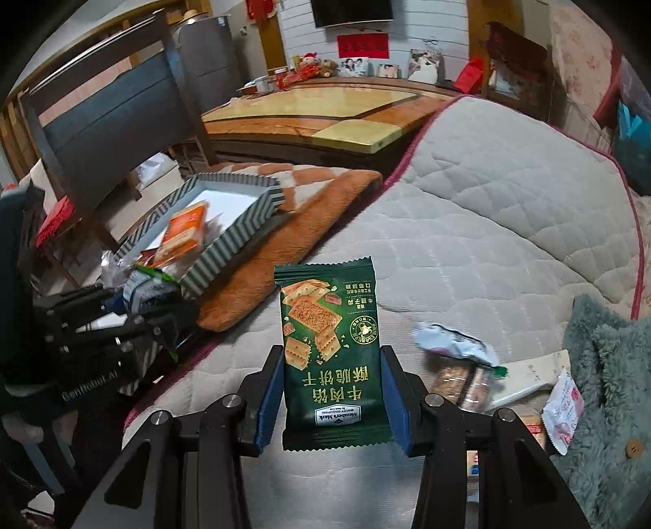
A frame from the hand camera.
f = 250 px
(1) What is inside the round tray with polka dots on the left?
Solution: The tray is angular with striped sides, and it holds an orange packet.
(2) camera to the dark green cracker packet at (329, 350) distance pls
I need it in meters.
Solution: About 0.111 m from the camera.
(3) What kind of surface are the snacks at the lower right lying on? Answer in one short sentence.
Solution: They are lying on a pale quilted cover with dark red edging.
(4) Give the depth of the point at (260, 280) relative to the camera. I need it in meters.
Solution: It's 0.273 m away.
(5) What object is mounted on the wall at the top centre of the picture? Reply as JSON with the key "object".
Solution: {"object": "television"}
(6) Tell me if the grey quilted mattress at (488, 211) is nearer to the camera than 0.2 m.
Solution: No
